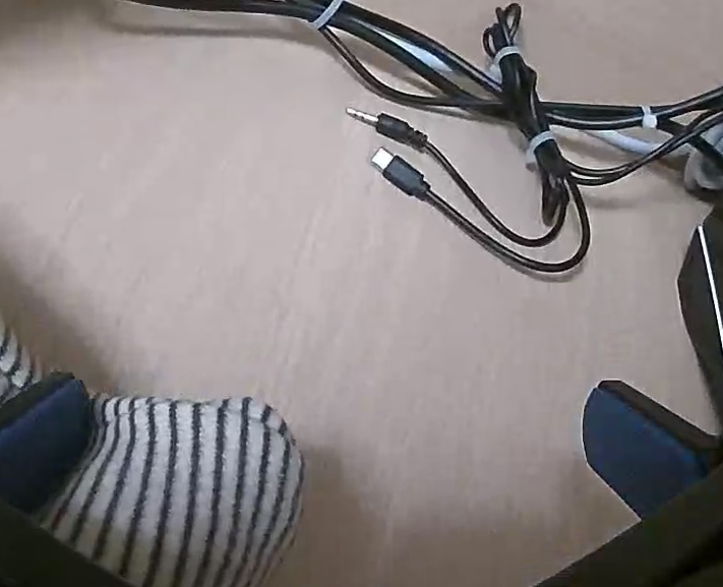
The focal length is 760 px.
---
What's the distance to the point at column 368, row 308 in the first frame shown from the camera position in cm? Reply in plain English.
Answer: Measured from the camera, the point at column 368, row 308 in the first frame shown is 25.0 cm away.
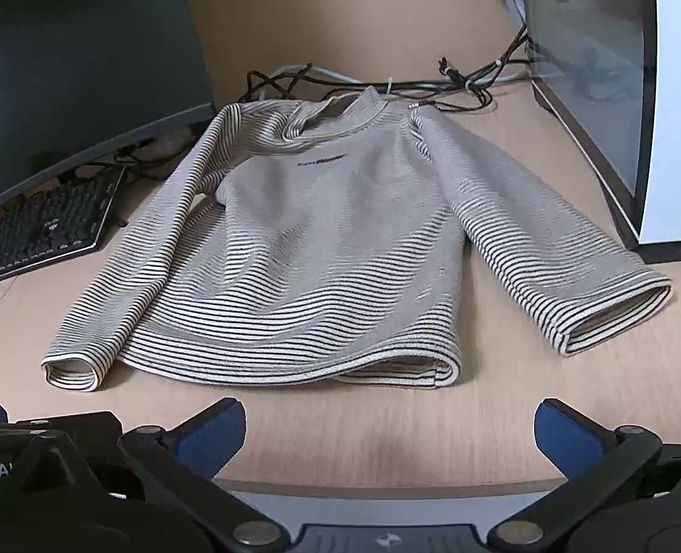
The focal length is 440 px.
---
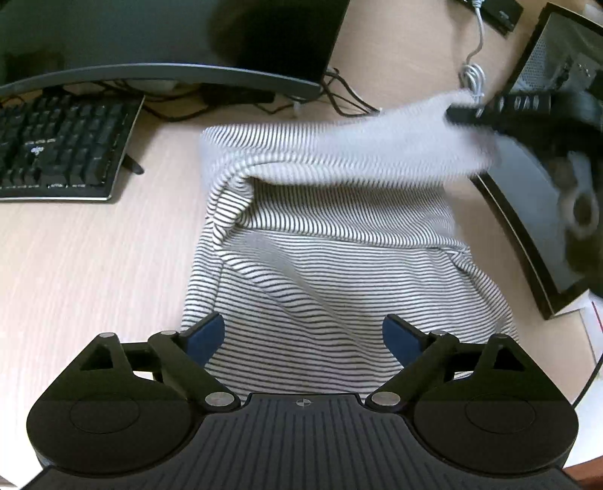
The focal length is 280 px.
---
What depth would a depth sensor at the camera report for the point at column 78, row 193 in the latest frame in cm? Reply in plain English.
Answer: The camera's distance to the point at column 78, row 193 in the latest frame comes out to 18.3 cm.
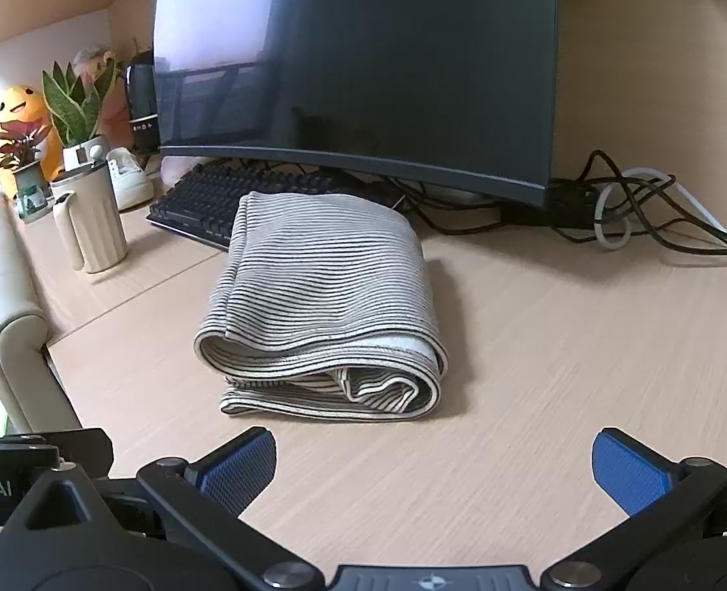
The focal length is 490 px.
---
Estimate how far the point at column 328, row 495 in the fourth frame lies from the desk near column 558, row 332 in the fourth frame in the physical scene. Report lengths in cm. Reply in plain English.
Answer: The estimated distance from the point at column 328, row 495 in the fourth frame to the desk near column 558, row 332 in the fourth frame is 21.4 cm.
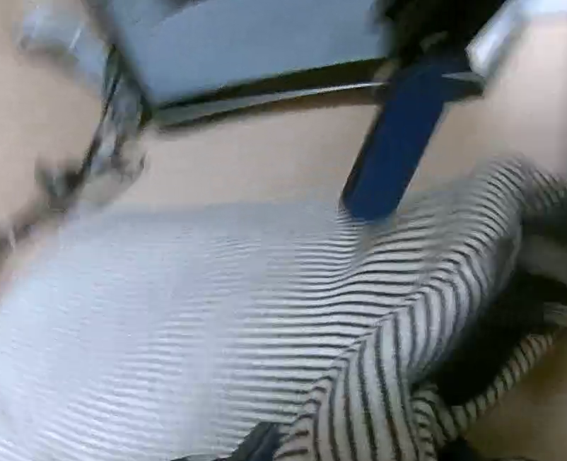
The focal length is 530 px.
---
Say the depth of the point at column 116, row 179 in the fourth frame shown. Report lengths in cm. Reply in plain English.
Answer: The point at column 116, row 179 in the fourth frame shown sits 84.1 cm from the camera.
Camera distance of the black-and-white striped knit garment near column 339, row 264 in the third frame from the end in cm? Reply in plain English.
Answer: The z-distance from the camera to the black-and-white striped knit garment near column 339, row 264 in the third frame from the end is 22.8 cm.
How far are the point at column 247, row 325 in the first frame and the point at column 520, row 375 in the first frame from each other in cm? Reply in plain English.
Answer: The estimated distance from the point at column 520, row 375 in the first frame to the point at column 247, row 325 in the first frame is 9.5 cm.
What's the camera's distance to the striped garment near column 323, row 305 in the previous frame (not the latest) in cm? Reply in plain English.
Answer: Looking through the camera, the striped garment near column 323, row 305 in the previous frame (not the latest) is about 32.9 cm away.
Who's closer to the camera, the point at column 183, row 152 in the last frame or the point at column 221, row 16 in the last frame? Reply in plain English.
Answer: Of the point at column 221, row 16 in the last frame and the point at column 183, row 152 in the last frame, the one nearer the lens is the point at column 221, row 16 in the last frame.
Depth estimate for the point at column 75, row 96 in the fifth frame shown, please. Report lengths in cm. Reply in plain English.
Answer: From where the picture was taken, the point at column 75, row 96 in the fifth frame shown is about 56.5 cm away.
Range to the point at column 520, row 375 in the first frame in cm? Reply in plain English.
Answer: The point at column 520, row 375 in the first frame is at a depth of 25.6 cm.
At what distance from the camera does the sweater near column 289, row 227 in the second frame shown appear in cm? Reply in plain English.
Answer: Looking through the camera, the sweater near column 289, row 227 in the second frame shown is about 36.2 cm away.
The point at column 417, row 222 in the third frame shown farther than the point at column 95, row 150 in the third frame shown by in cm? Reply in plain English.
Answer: Subtracting the depth of the point at column 95, row 150 in the third frame shown from that of the point at column 417, row 222 in the third frame shown gives 9.7 cm.
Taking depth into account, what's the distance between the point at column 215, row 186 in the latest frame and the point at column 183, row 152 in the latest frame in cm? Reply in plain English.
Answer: The actual distance between the point at column 215, row 186 in the latest frame and the point at column 183, row 152 in the latest frame is close to 12.0 cm.
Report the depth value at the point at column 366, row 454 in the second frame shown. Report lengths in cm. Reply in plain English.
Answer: Seen from the camera, the point at column 366, row 454 in the second frame shown lies at a depth of 20.6 cm.
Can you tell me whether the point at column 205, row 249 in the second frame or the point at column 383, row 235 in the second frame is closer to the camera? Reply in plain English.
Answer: Of the point at column 205, row 249 in the second frame and the point at column 383, row 235 in the second frame, the shallower in depth is the point at column 383, row 235 in the second frame.
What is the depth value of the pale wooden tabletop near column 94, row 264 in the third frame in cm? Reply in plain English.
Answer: The pale wooden tabletop near column 94, row 264 in the third frame is at a depth of 16.8 cm.
